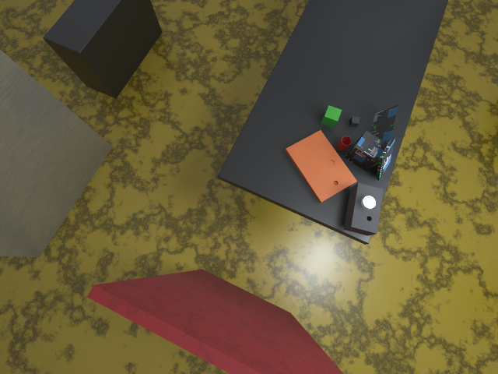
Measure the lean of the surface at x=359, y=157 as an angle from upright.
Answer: 0°
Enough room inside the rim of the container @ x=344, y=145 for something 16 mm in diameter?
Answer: yes
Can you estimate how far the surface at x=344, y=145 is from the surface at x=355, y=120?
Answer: 113 mm
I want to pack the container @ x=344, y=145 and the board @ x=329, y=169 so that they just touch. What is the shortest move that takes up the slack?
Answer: 21 mm
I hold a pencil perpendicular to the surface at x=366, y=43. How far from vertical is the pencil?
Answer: 0°
